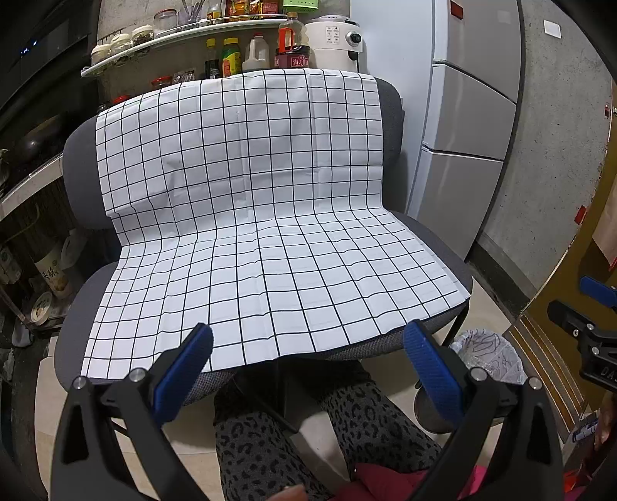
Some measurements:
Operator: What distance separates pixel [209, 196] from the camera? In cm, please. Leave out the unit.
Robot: 47.7
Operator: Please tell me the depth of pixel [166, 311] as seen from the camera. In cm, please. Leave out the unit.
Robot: 33.6
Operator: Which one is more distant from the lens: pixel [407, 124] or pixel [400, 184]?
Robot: pixel [400, 184]
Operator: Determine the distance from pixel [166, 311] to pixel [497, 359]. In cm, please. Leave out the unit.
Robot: 83.1
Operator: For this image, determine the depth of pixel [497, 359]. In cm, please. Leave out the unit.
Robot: 48.4
